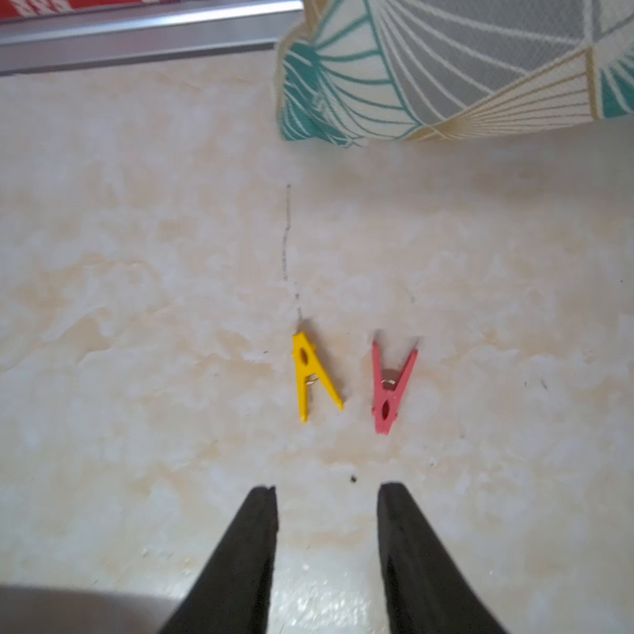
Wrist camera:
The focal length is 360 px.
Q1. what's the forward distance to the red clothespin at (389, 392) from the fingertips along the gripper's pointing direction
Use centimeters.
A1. approximately 12cm

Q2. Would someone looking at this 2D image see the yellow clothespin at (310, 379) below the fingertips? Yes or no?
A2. no

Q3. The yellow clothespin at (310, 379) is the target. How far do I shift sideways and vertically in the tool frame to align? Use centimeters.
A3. left by 1cm / down by 6cm

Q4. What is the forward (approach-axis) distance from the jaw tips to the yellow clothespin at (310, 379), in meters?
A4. approximately 0.14m

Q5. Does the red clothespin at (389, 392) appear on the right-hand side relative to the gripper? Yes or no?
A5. yes

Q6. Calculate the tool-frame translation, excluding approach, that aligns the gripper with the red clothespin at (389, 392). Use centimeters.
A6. right by 4cm / down by 6cm

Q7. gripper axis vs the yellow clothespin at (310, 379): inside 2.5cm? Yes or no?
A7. no

